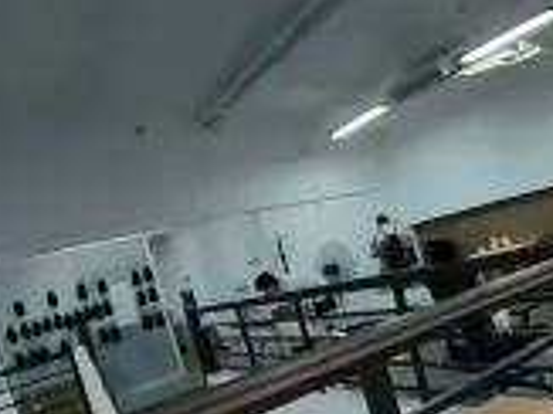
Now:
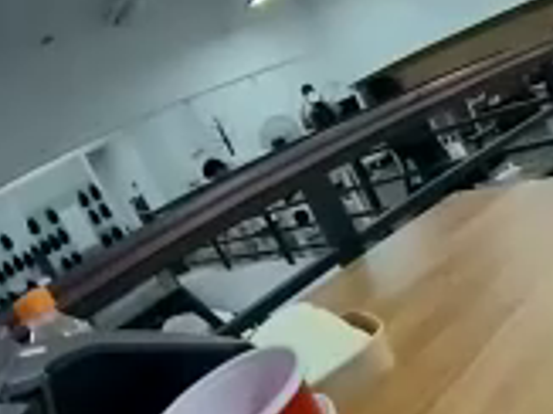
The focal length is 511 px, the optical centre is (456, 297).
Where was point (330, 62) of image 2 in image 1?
[397, 201]
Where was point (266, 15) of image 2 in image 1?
[343, 148]
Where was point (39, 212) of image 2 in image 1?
[90, 279]
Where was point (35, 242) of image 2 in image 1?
[80, 307]
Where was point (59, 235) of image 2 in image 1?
[104, 306]
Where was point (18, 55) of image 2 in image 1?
[109, 134]
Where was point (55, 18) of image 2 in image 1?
[151, 109]
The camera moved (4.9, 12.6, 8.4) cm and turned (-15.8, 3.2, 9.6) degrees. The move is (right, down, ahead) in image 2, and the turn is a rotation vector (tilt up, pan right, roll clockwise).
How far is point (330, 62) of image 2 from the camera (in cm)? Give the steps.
In image 1: (397, 201)
Lens distortion: too large to triangulate
Depth by eye ≈ 632.5 cm
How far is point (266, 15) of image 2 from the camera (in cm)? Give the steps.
In image 1: (343, 148)
Lens distortion: too large to triangulate
Depth by eye ≈ 611.7 cm
